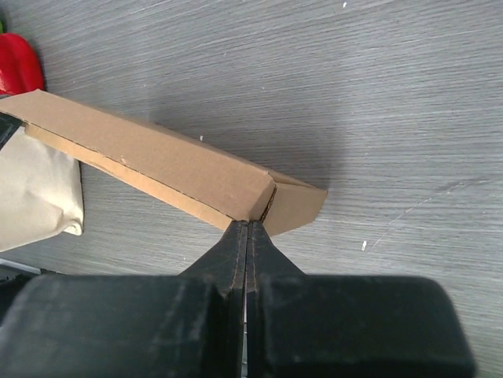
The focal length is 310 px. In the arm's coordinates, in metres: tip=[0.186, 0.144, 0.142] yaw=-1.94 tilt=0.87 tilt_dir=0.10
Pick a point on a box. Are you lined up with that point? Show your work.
Box: pixel (221, 188)
Going straight down, the gripper lands at: (278, 212)
Gap right in the picture ≈ -0.013 m
Gap up in the picture ≈ 0.017 m
Picture right, in the arm's axes = (cos(yaw), sin(yaw)) = (cos(-1.94), sin(-1.94)) = (-0.361, -0.933)
Picture up, in the arm's axes = (-sin(yaw), cos(yaw)) = (0.933, -0.361)
Move = gap right · picture right + gap up · picture up = -0.013 · (-0.361, -0.933) + 0.017 · (0.933, -0.361) = (0.021, 0.006) m
Goal = tip + move = (0.186, 0.144) + (0.021, 0.006) = (0.207, 0.150) m
Length of the move = √(0.021² + 0.006²) = 0.022 m
Lined up (within 0.02 m)? 0.022 ≥ 0.02, so no
